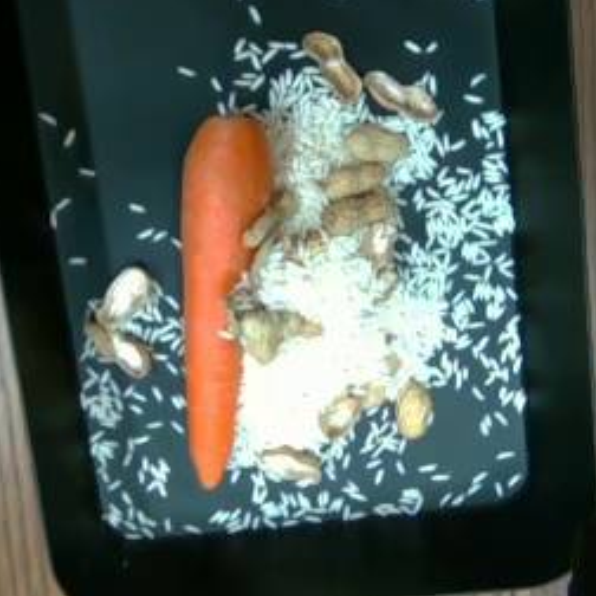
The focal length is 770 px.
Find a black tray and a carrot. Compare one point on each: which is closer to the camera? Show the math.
Black tray: pixel (488, 547), depth ≈ 29.5 cm
Carrot: pixel (225, 171), depth ≈ 25.4 cm
Compare the depths: 25.4 < 29.5
Closer to the camera: carrot
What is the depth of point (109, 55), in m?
0.276
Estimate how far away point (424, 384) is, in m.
0.288
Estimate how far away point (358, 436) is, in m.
0.293
